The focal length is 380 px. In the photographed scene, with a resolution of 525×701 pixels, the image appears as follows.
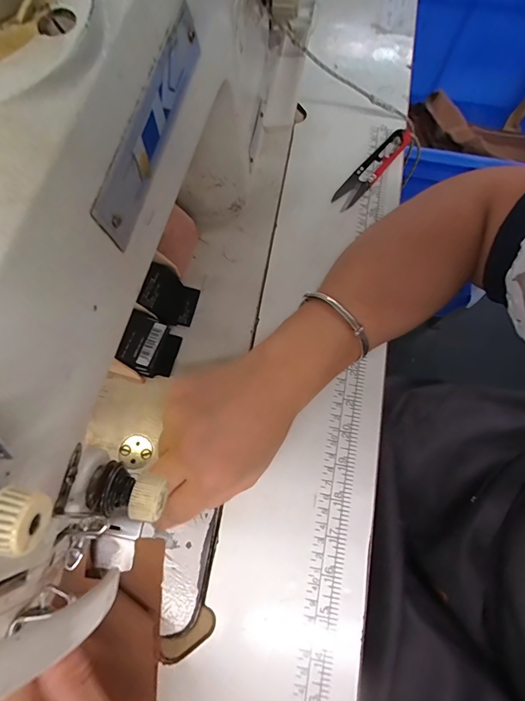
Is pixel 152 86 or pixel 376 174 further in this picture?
pixel 376 174

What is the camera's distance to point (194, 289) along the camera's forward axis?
33.3cm

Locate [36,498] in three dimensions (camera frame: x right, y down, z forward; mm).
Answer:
(-54, 35, 91)

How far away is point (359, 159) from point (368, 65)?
154mm

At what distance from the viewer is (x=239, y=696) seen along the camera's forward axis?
252 millimetres

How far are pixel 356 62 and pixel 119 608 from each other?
0.579 meters

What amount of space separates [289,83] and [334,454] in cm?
29.6

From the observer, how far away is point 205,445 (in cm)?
23.2

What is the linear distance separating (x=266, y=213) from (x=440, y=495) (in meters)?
0.365

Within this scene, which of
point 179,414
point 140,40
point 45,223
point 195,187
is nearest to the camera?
point 45,223

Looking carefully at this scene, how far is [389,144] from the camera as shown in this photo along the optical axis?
0.377 metres

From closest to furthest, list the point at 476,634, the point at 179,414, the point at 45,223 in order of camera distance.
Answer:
the point at 45,223 < the point at 179,414 < the point at 476,634

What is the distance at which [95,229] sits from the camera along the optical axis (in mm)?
129

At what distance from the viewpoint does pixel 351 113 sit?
386 mm

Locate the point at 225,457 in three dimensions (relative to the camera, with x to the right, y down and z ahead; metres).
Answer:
(-0.022, 0.065, 0.231)

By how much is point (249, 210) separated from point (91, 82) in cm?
24.1

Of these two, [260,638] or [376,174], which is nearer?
[260,638]

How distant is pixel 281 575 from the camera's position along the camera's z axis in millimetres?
272

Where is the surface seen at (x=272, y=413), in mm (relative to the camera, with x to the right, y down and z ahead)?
(6, 41, 251)

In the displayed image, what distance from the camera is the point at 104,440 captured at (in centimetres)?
29.7

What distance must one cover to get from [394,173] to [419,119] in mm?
318

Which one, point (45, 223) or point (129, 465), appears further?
point (129, 465)

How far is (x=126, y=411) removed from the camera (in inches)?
12.01
